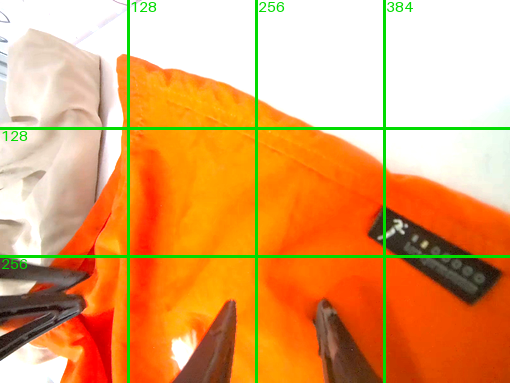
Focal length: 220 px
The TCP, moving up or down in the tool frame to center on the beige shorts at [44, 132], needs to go 3.8 centimeters up.
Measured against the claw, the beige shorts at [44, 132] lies left.
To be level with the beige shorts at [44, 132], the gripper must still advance 15.5 centimeters.
